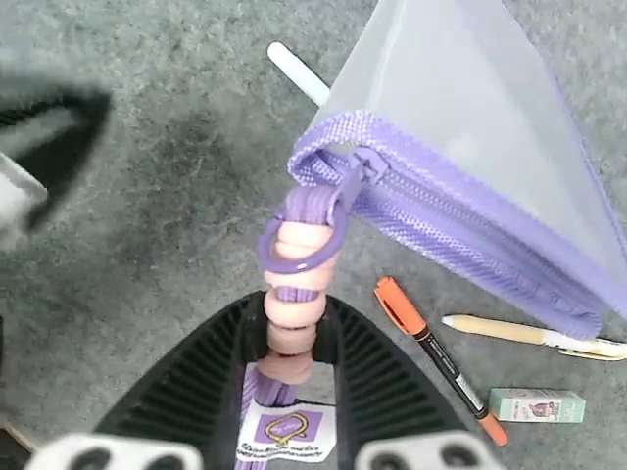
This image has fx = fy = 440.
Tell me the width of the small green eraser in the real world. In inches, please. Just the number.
0.8
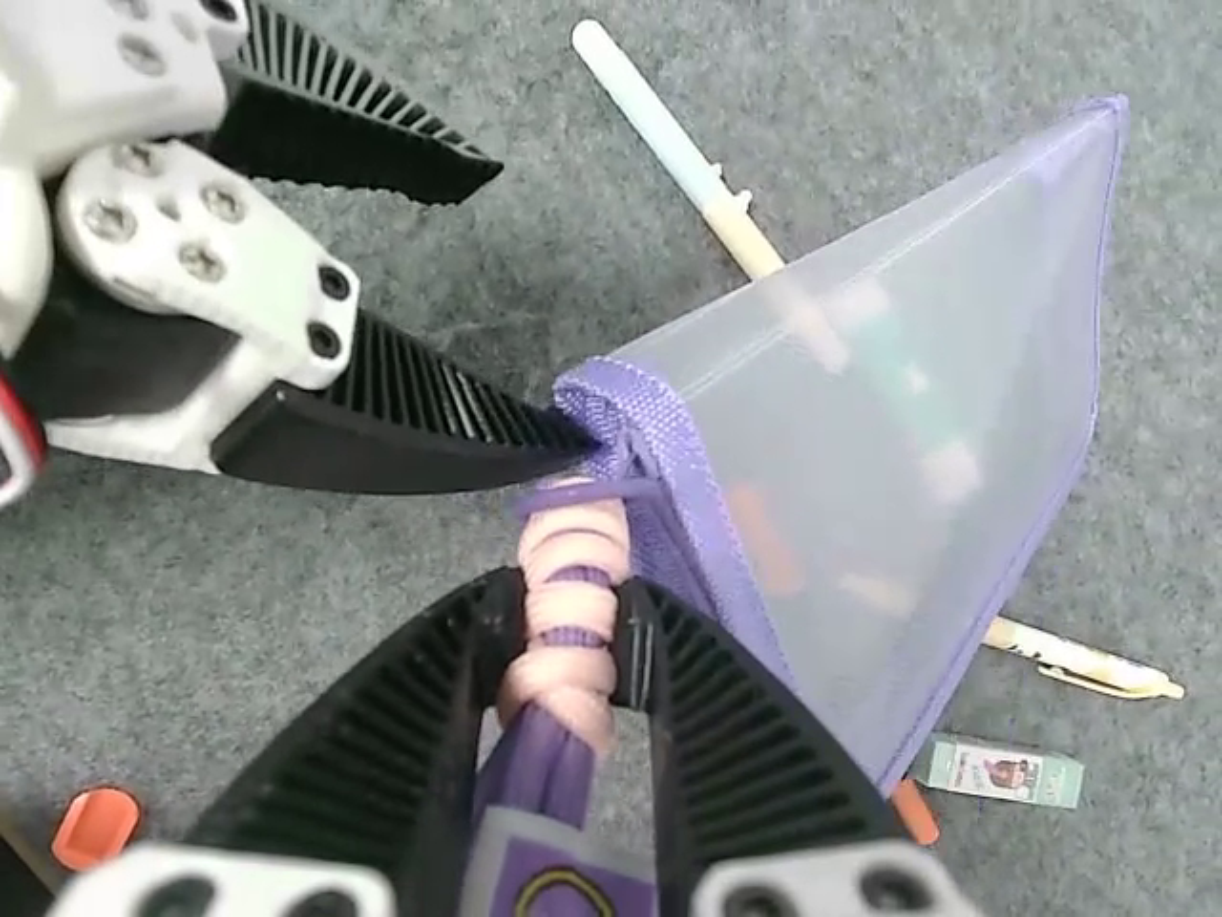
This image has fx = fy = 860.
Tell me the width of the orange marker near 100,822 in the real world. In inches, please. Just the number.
0.7
